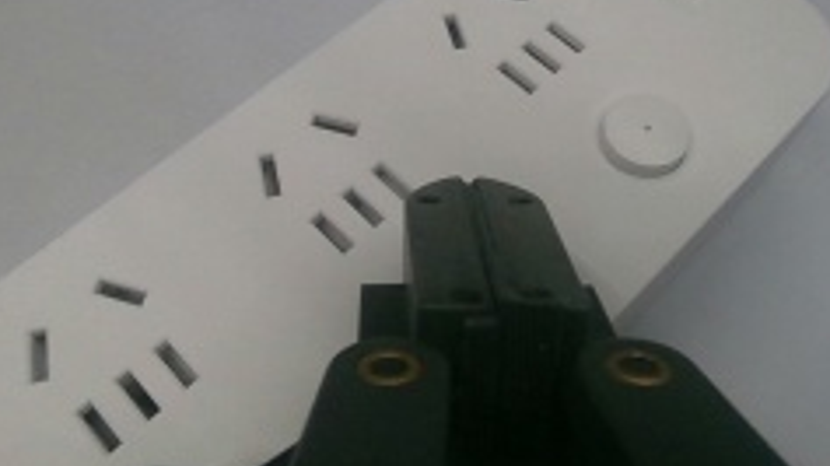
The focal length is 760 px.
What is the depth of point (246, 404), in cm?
10.4
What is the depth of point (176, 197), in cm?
11.8
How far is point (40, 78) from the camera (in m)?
0.166
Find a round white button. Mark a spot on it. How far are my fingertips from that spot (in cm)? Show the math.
Where the fingertips would meet: pixel (444, 243), depth ≈ 11.2 cm
Round white button: pixel (649, 131), depth ≈ 12.3 cm
Forward = object depth − fingertip depth = 12.3 − 11.2 = 1.1 cm
Right of the fingertips ≈ 3.4 cm
Down from the fingertips ≈ -1.7 cm
Total distance = √(forward² + right² + down²) = √(1.1² + 3.4² + (-1.7)²) = 4.0 cm
